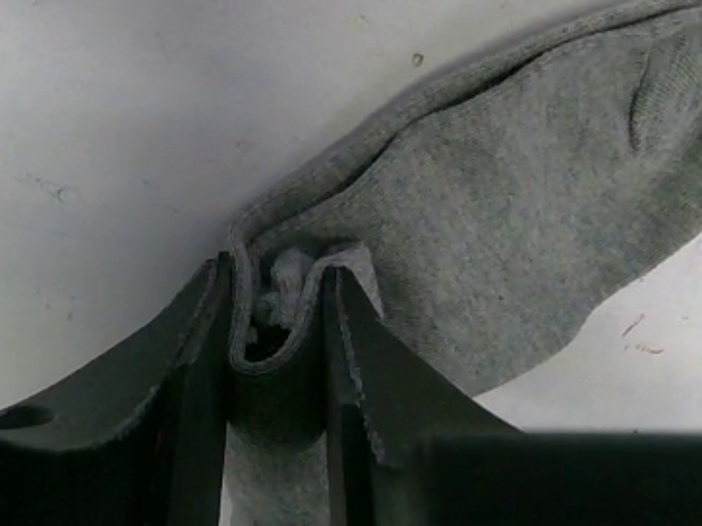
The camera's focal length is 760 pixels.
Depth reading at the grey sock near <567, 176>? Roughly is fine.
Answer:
7 inches.
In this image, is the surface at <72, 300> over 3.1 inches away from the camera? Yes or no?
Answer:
Yes.
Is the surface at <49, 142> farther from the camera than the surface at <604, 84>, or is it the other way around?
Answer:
The surface at <604, 84>.
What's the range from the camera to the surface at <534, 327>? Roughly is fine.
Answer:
8 inches.
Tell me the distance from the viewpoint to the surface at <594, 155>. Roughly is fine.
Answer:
7 inches.
